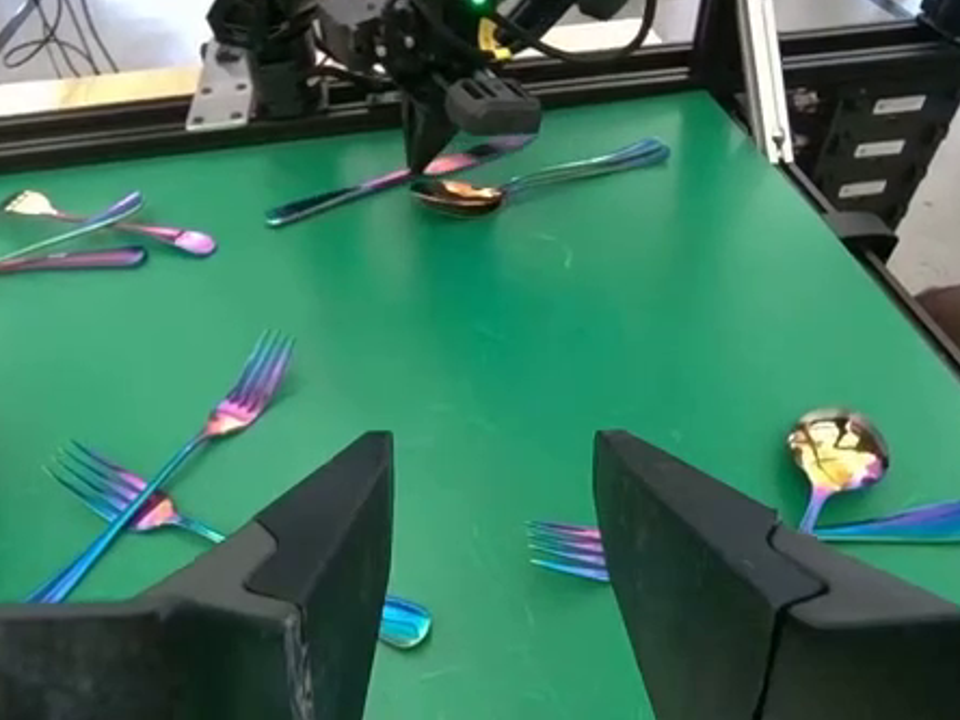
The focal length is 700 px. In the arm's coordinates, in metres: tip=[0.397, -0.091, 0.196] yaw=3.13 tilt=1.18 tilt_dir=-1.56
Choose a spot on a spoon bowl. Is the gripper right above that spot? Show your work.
Spoon bowl: pixel (837, 444)
Where the gripper would land: below the image
Gap right in the image ≈ 0.166 m
Gap up in the image ≈ 0.144 m
Image right, in the arm's axes = (cos(yaw), sin(yaw)) = (cos(3.13), sin(3.13)) = (-1.000, 0.012)
Image up, in the arm's axes = (-sin(yaw), cos(yaw)) = (-0.012, -1.000)
Move = gap right · image right + gap up · image up = 0.166 · (-1.000, 0.012) + 0.144 · (-0.012, -1.000) = (-0.168, -0.142) m
New position = tip + move = (0.397, -0.091) + (-0.168, -0.142) = (0.229, -0.233) m
Distance to move = √((-0.168)² + (-0.142)²) = 0.220 m
Lined up (within 0.02 m)? 0.220 ≥ 0.02, so no
